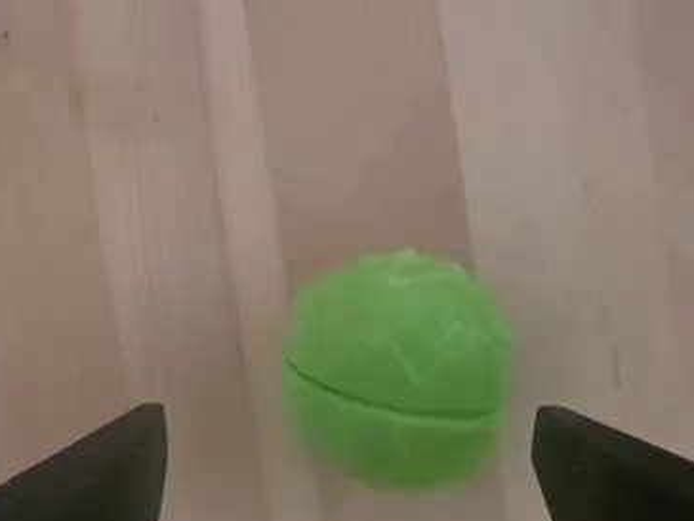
For alignment with the green ball, is a rightward move of the end effector required?
Answer: Yep
